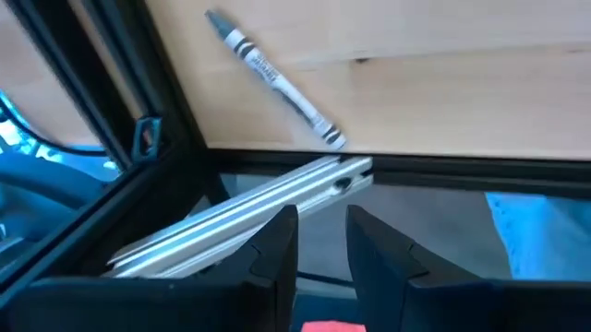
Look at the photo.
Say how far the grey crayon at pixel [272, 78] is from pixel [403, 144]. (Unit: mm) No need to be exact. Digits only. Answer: 76
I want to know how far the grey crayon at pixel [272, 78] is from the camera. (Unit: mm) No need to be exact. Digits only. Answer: 155
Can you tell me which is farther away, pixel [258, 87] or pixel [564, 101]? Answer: pixel [258, 87]
